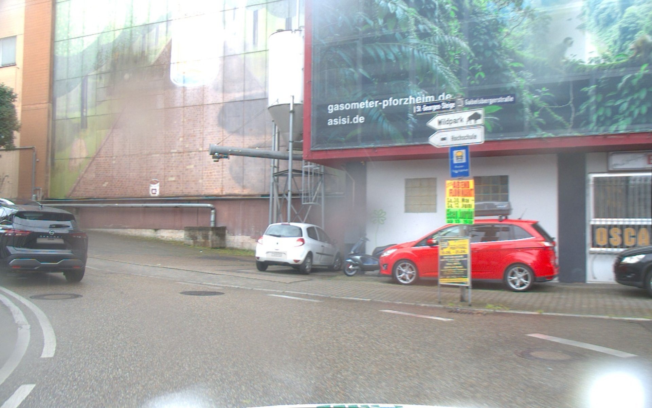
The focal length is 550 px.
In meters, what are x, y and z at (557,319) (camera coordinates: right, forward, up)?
(3.63, 8.80, -1.82)

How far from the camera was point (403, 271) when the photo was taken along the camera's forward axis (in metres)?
14.1

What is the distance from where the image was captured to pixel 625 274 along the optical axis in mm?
11934

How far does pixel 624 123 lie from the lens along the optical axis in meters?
13.2

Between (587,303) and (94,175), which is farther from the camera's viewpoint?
(94,175)

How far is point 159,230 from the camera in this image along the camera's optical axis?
2939 centimetres

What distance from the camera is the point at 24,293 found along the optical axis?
1036cm

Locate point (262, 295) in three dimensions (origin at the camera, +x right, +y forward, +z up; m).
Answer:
(-1.41, 11.22, -1.84)

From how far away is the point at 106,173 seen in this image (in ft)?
104

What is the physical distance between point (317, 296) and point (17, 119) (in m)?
26.0

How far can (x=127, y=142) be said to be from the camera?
31.0 metres

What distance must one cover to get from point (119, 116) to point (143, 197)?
16.0 ft

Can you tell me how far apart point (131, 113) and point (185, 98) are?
3654mm

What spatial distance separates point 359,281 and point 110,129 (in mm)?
22550

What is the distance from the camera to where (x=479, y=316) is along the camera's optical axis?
29.5 ft

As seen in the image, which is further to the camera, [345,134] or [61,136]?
[61,136]

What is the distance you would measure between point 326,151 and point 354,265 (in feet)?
11.0

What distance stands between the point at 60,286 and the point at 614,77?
526 inches

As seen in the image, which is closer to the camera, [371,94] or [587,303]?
[587,303]

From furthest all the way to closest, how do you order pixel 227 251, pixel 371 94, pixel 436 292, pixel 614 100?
pixel 227 251, pixel 371 94, pixel 614 100, pixel 436 292

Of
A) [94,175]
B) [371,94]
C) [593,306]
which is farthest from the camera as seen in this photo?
[94,175]

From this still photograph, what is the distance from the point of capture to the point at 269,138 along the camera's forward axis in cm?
2725

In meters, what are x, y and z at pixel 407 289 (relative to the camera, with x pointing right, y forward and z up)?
(1.76, 12.64, -1.94)
